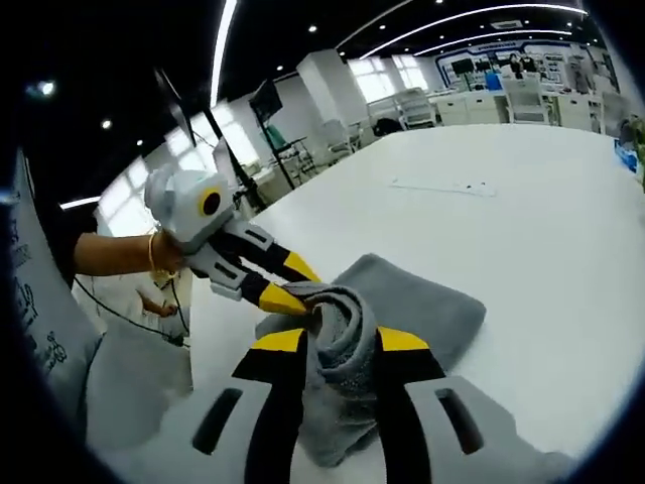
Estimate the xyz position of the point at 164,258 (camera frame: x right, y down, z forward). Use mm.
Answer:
(-191, 26, 185)

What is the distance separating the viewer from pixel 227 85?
3.374 metres

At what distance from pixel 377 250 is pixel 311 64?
487.3 centimetres

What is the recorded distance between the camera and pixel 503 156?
14.85 inches

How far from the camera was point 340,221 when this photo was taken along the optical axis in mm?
460

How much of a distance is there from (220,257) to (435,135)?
87.0 cm

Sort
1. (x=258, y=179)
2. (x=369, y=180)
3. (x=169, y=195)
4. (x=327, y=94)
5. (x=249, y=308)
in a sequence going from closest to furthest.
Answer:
(x=169, y=195), (x=249, y=308), (x=369, y=180), (x=258, y=179), (x=327, y=94)

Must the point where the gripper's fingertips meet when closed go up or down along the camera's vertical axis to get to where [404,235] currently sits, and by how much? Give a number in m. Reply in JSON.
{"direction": "up", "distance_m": 0.055}

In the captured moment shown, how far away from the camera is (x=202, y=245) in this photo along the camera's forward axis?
18.7 centimetres

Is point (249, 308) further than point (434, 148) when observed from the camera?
No

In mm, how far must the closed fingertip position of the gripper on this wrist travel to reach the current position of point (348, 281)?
148

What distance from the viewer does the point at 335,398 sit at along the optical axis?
0.148m

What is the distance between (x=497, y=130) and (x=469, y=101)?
193.4 cm

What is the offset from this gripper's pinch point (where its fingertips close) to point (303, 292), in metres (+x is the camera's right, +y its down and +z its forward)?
(-0.039, -0.002, 0.064)

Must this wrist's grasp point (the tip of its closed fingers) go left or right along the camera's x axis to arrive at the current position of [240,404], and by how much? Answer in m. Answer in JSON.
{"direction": "left", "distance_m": 0.039}

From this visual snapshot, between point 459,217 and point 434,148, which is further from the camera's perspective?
point 434,148

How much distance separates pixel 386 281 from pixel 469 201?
0.216 meters

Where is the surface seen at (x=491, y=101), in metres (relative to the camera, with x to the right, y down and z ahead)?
(1.724, -1.468, 1.504)

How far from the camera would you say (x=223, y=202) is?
0.189m

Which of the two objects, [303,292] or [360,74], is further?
[360,74]

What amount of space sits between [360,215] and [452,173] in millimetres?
236

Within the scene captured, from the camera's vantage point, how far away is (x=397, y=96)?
7.832 ft

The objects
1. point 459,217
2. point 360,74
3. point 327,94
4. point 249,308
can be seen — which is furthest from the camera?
point 360,74

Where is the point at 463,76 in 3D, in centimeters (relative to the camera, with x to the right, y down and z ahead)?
(326.8, -402.8, 350.9)

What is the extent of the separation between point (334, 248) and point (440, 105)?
2.728 metres

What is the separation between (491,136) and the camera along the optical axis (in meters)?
0.511

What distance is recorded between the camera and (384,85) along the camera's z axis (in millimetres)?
4844
